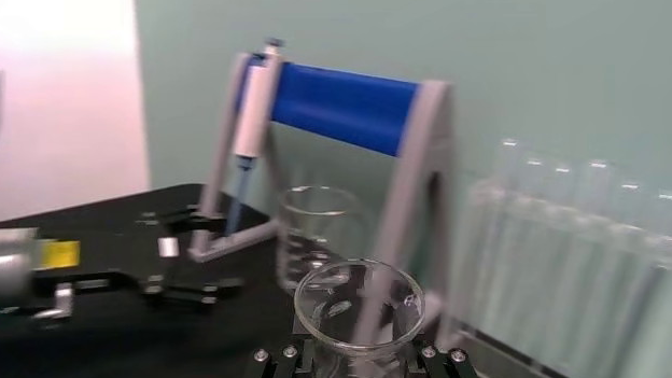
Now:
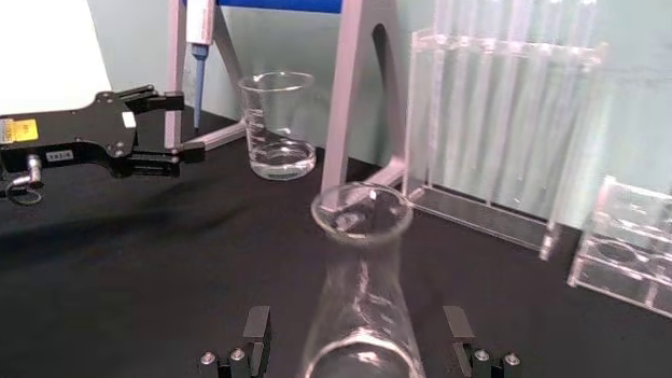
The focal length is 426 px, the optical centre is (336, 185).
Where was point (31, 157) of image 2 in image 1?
[64, 286]
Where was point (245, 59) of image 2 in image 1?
[287, 166]
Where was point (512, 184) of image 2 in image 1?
[560, 345]
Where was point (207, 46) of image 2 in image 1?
[253, 159]
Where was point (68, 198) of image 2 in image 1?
[88, 295]
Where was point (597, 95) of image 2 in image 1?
[669, 277]
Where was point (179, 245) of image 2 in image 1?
[194, 376]
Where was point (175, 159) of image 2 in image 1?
[209, 299]
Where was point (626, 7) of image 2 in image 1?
out of view
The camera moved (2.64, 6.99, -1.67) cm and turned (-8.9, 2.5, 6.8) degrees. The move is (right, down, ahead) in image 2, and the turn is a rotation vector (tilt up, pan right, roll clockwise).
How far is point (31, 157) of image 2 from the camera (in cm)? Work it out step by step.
In image 1: (64, 286)
Lens distortion: small
Corrected for the turn = (64, 286) rotated by (8.9, -2.5, -6.8) degrees = (56, 252)
Shift in y = 252 − 157 = 95 px
Pixels from centre = 252 − 185 = 67 px
Depth = (focal length × move down − pixels from centre × move ahead) ÷ shift = (426 × 6.99 − 67 × (-1.67)) ÷ 95 = (2977.74 − (-111.89)) ÷ 95 = 3089.63 ÷ 95 = 32.5 cm
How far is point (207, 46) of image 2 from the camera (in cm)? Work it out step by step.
In image 1: (253, 159)
Lens distortion: small
Corrected for the turn = (253, 159) rotated by (8.9, -2.5, -6.8) degrees = (225, 103)
Shift in y = 103 − 46 = 57 px
Pixels from centre = 103 − 185 = -82 px
Depth = (focal length × move down − pixels from centre × move ahead) ÷ shift = (426 × 6.99 − (-82) × (-1.67)) ÷ 57 = (2977.74 − 136.94) ÷ 57 = 2840.8 ÷ 57 = 49.8 cm
